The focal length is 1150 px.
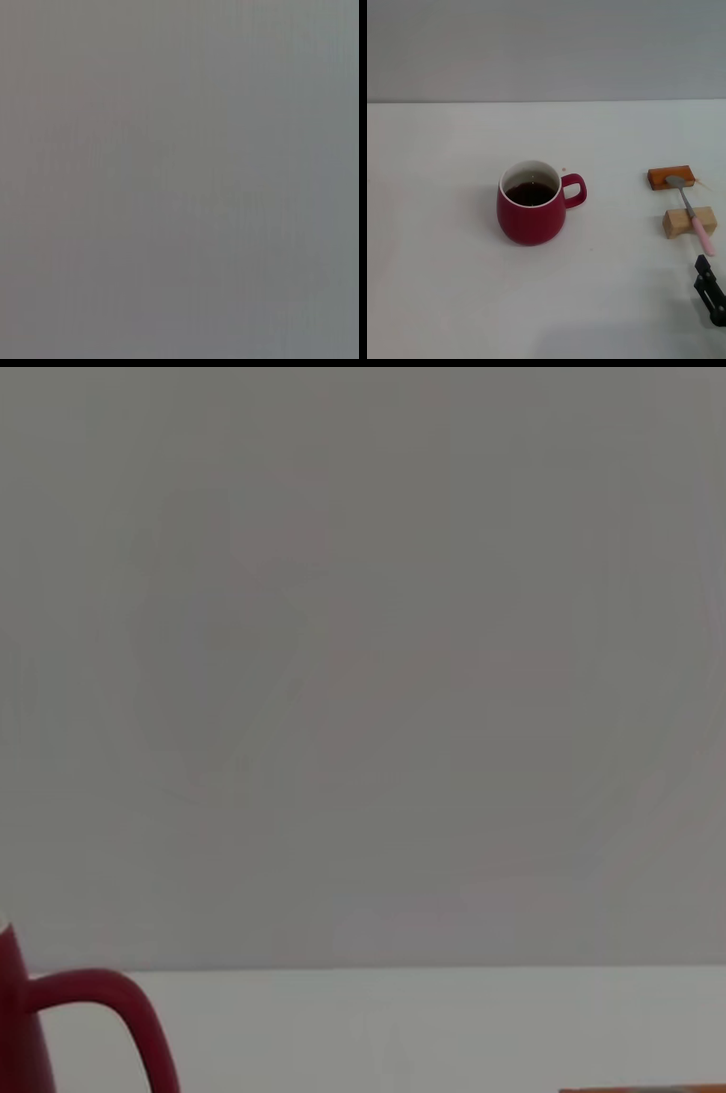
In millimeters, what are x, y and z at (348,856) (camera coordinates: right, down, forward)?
(-7, 60, 545)

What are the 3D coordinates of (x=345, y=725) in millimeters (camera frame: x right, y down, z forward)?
(-8, -2, 533)

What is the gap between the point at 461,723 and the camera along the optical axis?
519 millimetres

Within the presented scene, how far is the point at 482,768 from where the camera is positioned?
1.710 ft

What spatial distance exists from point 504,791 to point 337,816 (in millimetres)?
80

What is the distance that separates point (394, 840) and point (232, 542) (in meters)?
0.155

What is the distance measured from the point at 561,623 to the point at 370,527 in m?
0.094

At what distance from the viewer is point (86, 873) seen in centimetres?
58.2

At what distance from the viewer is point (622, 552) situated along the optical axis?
1.600 ft

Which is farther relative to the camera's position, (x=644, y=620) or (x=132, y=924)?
(x=132, y=924)

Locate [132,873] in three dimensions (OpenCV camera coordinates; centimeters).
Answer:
(-11.2, 7.0, 57.5)

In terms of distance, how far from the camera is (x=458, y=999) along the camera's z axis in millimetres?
502

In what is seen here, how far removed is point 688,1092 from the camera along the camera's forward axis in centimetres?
34.6

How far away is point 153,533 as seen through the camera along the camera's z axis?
53.8 cm

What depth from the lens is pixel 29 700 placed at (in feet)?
1.875

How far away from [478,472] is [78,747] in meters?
0.233

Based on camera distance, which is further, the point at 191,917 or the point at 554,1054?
the point at 191,917

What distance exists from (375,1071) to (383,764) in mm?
150

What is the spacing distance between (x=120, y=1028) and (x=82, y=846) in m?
0.107

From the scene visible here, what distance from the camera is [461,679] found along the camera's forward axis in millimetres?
515
